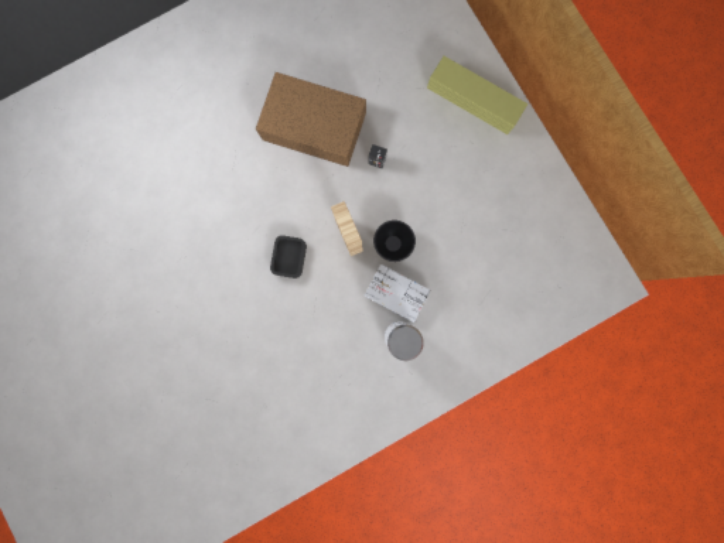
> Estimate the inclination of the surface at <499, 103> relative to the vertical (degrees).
90
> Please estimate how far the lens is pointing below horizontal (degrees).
86
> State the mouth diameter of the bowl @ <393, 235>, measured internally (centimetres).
8
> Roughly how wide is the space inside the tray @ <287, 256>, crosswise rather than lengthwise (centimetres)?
5
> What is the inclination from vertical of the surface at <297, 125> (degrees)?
90
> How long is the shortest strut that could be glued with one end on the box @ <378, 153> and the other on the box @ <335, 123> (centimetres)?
4
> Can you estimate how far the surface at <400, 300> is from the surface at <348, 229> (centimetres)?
20
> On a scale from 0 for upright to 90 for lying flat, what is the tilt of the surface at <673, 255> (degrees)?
0
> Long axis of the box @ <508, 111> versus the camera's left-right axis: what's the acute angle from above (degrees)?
31
